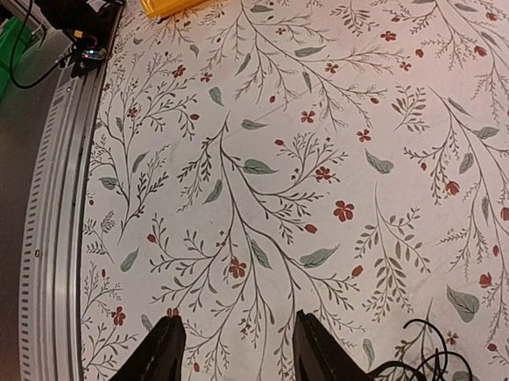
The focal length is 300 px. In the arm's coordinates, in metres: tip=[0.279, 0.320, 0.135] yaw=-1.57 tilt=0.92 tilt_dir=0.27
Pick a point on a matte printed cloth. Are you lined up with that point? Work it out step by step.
Matte printed cloth: pixel (302, 149)
Spot straight below the gripper: (295, 313)
Offset right in the picture ~ 0.018 m
Offset up in the picture ~ 0.134 m
Picture right, in the arm's axes = (cos(yaw), sin(yaw)) = (cos(-1.57), sin(-1.57)) = (0.001, -1.000)
Picture up, in the arm's axes = (-sin(yaw), cos(yaw)) = (1.000, 0.001)
Move = offset right * picture right + offset up * picture up = 0.018 * (0.001, -1.000) + 0.134 * (1.000, 0.001) = (0.134, -0.018) m
Target = tip + move = (0.279, 0.320) + (0.134, -0.018) = (0.413, 0.302) m
Length of the move = sqrt(0.134**2 + (-0.018)**2) = 0.135 m
Lined up (within 0.02 m)? 0.135 >= 0.02, so no
